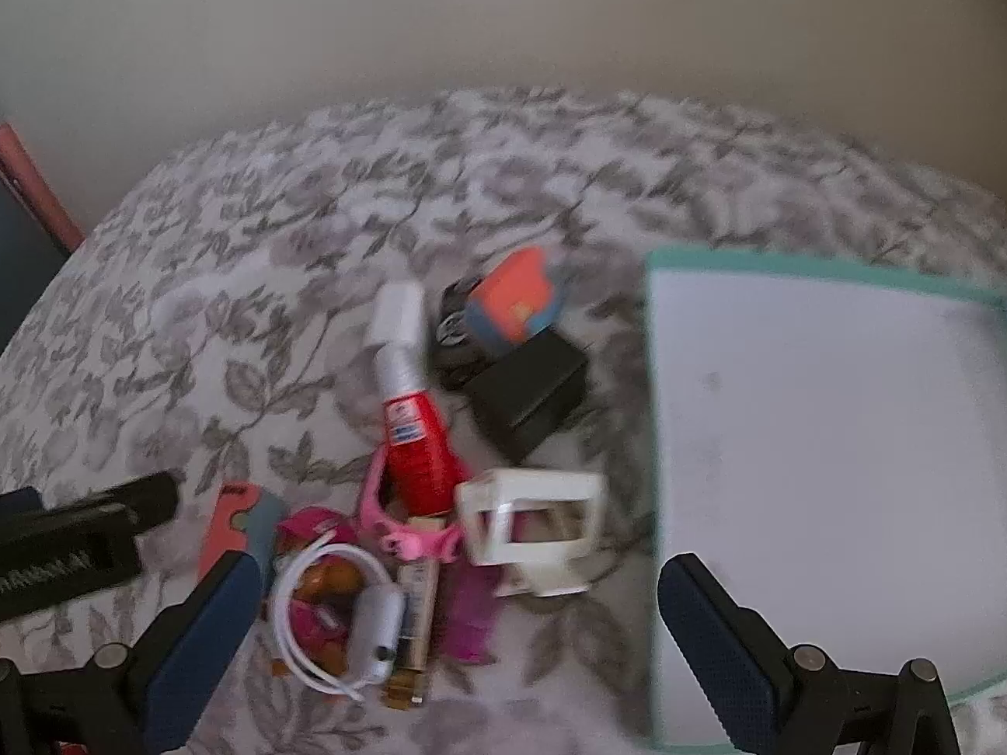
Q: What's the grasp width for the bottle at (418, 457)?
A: 25 millimeters.
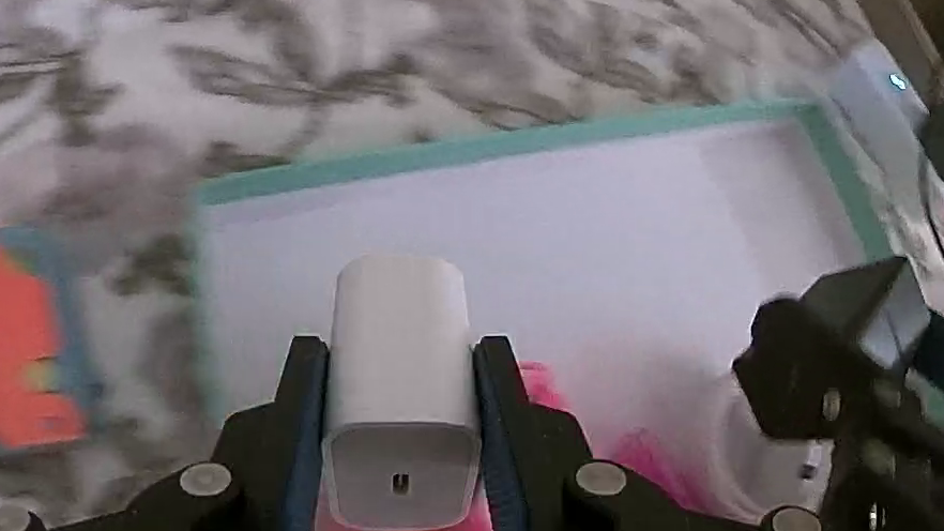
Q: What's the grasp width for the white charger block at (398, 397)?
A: 25 millimeters.
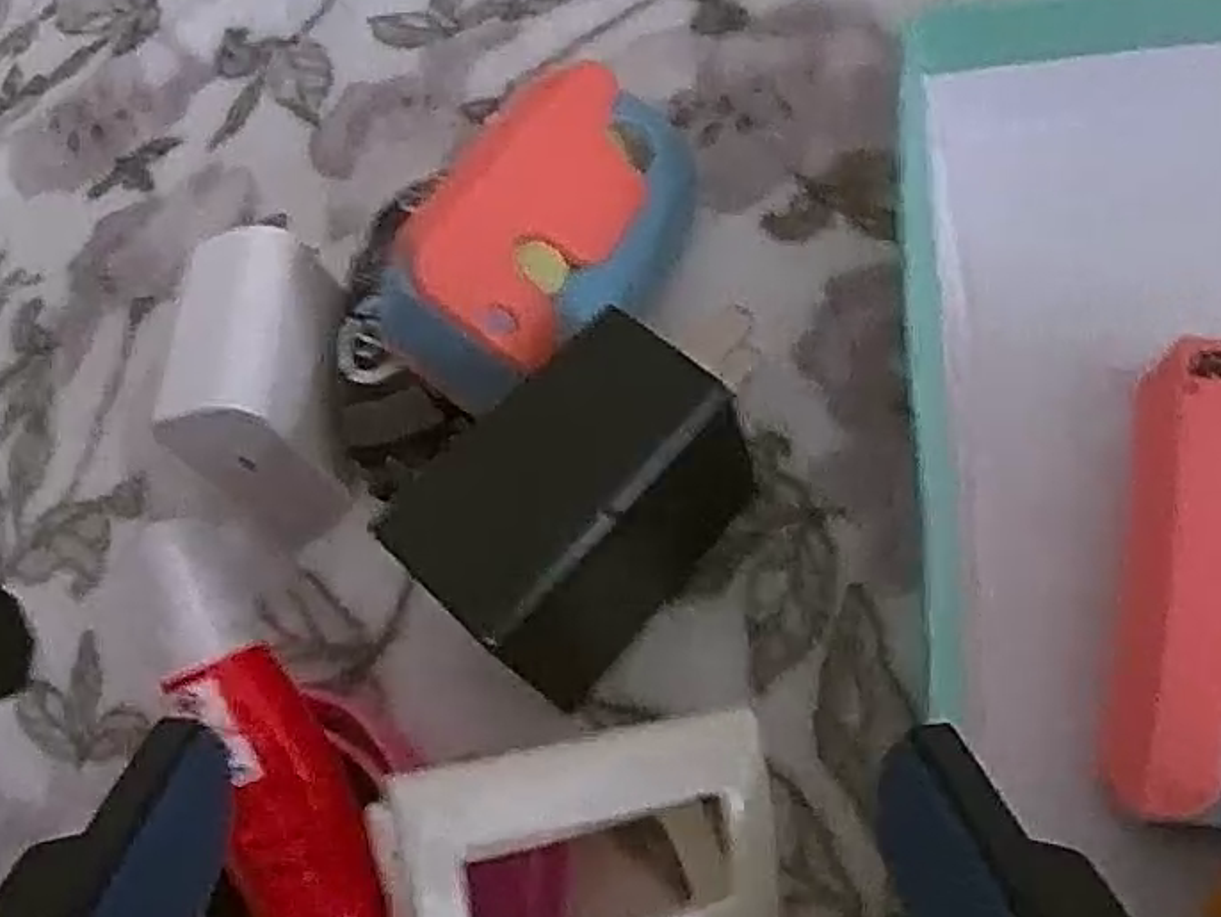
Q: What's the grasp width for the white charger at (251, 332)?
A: 31 millimeters.
